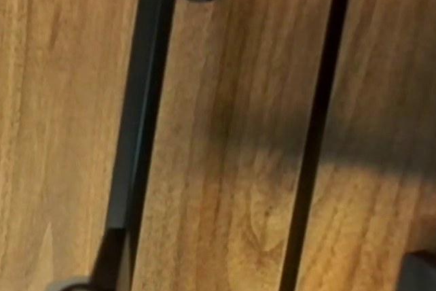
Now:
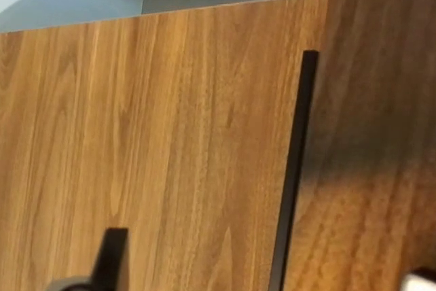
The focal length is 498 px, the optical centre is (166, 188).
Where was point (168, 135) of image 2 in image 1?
out of view
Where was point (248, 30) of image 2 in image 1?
out of view
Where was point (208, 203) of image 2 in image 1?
[21, 182]
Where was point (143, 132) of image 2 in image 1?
out of view
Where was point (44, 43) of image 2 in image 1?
out of view
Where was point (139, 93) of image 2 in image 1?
out of view
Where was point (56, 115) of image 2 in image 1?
out of view
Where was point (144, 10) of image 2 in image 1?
out of view
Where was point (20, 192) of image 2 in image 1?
out of view
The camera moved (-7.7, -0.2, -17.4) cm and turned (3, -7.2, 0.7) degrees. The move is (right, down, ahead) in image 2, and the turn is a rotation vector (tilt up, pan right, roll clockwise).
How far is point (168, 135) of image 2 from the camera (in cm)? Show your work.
In image 1: out of view, so can't triangulate
Estimated depth ≈ 46.5 cm
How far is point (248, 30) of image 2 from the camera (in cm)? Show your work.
In image 1: out of view, so can't triangulate
Estimated depth ≈ 41.3 cm
